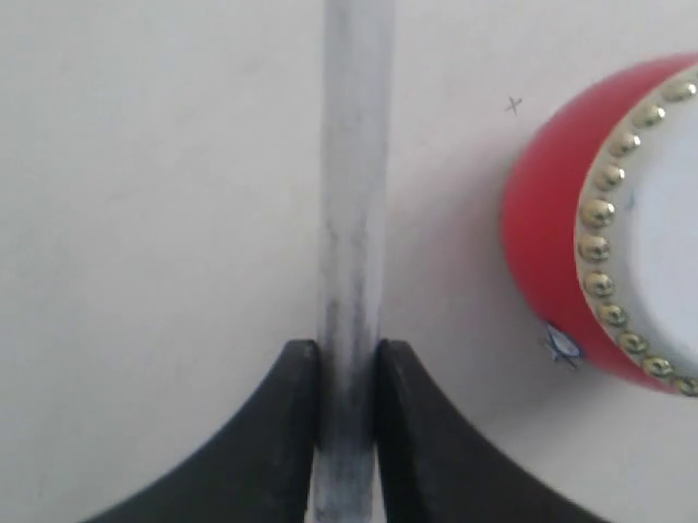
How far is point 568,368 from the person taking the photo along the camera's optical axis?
0.283 meters

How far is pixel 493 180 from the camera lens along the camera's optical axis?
276mm

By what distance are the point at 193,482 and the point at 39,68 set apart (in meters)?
0.268

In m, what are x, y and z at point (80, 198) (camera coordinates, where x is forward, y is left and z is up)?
(0.274, 0.135, 0.019)

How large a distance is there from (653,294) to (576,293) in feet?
0.079

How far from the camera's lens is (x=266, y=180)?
0.274 metres

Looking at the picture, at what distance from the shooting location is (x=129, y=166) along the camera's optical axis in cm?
27.3

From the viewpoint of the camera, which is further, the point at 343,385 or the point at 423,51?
the point at 423,51

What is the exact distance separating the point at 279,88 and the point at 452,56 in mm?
88

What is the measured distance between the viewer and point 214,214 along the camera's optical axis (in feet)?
0.904

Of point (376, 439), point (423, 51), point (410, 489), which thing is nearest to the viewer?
point (410, 489)

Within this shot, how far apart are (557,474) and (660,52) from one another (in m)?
0.224

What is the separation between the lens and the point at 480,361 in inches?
11.14

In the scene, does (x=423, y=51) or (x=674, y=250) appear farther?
(x=423, y=51)

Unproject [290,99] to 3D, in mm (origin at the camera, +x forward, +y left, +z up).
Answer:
(271, 28, 70)

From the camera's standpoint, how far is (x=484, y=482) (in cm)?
6.7

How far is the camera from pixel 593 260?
0.176 m

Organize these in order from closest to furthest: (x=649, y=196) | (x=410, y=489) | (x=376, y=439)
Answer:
(x=410, y=489)
(x=376, y=439)
(x=649, y=196)

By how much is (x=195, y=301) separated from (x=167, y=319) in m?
0.018

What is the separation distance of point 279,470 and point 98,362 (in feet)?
0.810

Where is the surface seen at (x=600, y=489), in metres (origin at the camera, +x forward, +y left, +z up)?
(0.290, -0.135, -0.135)

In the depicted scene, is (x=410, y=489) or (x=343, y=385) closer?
(x=410, y=489)

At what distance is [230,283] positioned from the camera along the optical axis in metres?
0.279
